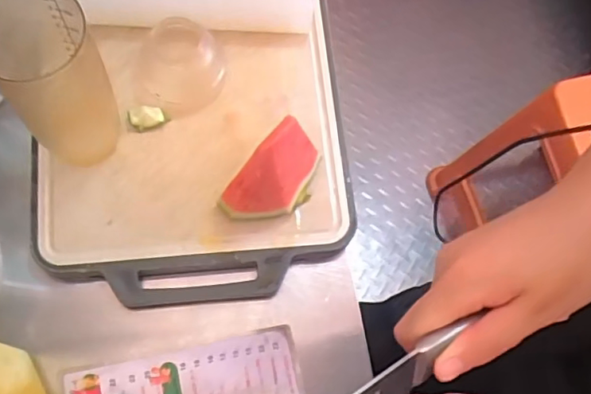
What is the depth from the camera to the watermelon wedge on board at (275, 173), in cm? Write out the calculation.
Opposite edges: (301, 126), (230, 217)
Actual span across the view ≈ 9.9 cm
Span in pixels = √((301 − 230)² + (217 − 126)²) = 115 px
Focal length ≈ 560 px
Depth = focal length × actual span / span in pixels = 560 × 9.9 / 115 = 48.2 cm
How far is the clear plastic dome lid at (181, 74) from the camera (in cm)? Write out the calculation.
Opposite edges: (181, 17), (181, 117)
Actual span across the view ≈ 9.6 cm
Span in pixels = 117 − 17 = 100 px
Depth = focal length × actual span / span in pixels = 560 × 9.6 / 100 = 53.8 cm
